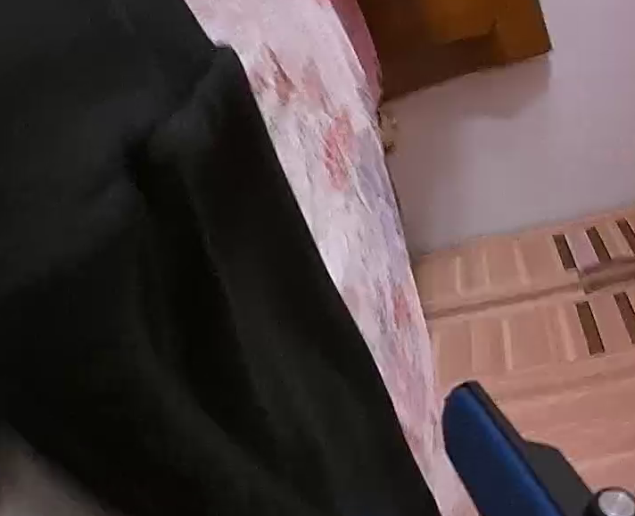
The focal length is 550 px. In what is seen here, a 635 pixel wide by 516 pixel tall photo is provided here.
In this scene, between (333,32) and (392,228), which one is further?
(392,228)

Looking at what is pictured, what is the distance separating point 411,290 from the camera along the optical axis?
2.120 ft

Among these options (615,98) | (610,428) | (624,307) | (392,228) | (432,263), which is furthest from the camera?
(432,263)

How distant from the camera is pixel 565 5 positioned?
4.999ft

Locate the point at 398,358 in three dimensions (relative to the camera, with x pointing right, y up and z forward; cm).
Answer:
(7.5, -9.1, 49.7)

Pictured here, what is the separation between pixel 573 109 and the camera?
1.681 m

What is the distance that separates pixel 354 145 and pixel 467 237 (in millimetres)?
1582

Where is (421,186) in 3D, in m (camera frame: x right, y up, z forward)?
(0.372, 0.249, 1.922)

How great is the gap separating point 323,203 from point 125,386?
0.280 metres

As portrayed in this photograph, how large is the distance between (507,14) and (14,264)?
5.608 feet

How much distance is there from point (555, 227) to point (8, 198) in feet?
6.534

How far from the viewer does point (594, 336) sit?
133.6cm

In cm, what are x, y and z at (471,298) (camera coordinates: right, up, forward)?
(48.8, -12.8, 169.3)

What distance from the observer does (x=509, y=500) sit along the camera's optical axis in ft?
0.277

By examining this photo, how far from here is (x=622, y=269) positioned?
4.987ft

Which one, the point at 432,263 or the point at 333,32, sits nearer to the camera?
the point at 333,32

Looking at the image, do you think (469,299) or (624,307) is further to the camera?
(469,299)

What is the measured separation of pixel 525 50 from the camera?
1565 millimetres

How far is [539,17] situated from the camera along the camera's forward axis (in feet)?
4.987

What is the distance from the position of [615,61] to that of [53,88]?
6.274 feet

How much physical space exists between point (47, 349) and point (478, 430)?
0.084m

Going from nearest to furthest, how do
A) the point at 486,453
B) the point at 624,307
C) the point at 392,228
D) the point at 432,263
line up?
1. the point at 486,453
2. the point at 392,228
3. the point at 624,307
4. the point at 432,263

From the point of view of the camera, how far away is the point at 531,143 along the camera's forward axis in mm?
1769
